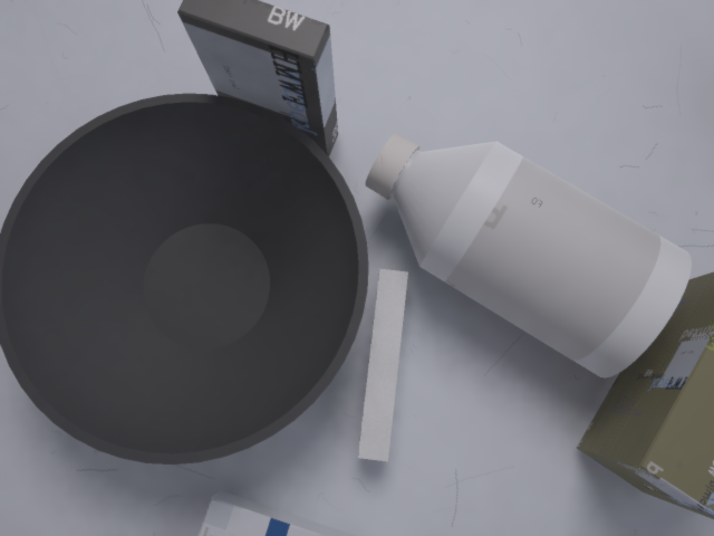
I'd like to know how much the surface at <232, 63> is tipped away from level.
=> 90°
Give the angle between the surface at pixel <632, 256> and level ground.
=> 14°
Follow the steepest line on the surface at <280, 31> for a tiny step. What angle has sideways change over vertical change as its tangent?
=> 90°
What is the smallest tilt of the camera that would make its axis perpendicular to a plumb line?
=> 79°
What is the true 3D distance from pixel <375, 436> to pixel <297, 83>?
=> 16.4 centimeters
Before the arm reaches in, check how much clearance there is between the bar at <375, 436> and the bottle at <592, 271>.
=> 0.7 centimeters
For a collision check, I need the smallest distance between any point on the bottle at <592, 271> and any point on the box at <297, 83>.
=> 3.1 centimeters
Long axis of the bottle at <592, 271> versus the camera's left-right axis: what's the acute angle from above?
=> 32°
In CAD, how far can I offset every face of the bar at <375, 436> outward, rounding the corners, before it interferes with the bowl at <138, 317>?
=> 2.2 centimeters
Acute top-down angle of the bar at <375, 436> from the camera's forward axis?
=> 7°
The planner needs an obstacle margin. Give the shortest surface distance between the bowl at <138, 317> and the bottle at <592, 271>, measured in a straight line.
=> 1.5 centimeters
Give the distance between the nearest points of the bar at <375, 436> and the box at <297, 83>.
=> 7.0 centimeters
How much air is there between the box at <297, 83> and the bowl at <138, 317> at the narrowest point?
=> 0.4 centimeters
